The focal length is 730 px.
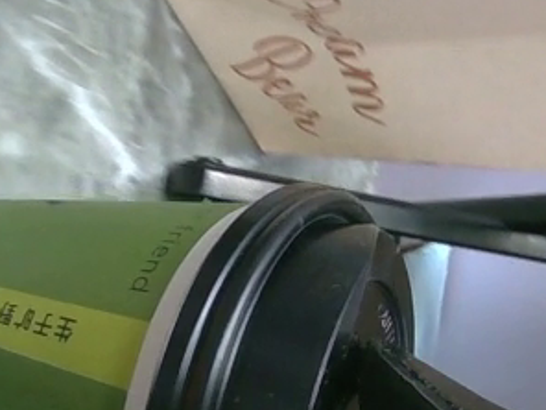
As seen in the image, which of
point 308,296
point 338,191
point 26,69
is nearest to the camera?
point 308,296

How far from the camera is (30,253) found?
0.468 feet

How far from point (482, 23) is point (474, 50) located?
1.3cm

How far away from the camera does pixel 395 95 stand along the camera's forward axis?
283mm

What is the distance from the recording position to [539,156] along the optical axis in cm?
28.4

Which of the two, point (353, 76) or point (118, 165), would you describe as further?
point (353, 76)

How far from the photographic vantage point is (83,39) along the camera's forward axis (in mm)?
231

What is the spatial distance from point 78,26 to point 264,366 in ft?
0.509

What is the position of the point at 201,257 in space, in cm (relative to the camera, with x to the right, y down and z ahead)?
(-1.2, 0.9, 12.1)

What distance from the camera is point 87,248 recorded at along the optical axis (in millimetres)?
137

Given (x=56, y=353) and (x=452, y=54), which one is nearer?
(x=56, y=353)

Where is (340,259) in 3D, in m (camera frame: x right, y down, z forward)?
(0.011, 0.009, 0.126)

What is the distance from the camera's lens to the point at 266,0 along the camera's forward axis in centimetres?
25.5

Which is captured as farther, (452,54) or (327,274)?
(452,54)

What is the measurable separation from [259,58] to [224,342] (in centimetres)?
19.3

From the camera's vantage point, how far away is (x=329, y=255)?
0.127m

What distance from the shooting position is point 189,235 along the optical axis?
129 mm

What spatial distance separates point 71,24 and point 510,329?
1.140 feet

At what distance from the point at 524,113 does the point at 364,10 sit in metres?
0.068

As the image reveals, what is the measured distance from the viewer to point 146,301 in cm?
12.0

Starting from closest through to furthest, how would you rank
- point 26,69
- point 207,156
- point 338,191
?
point 338,191, point 26,69, point 207,156

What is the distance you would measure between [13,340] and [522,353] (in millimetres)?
394

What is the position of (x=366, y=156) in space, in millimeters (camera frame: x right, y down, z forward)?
(39, -20, 325)
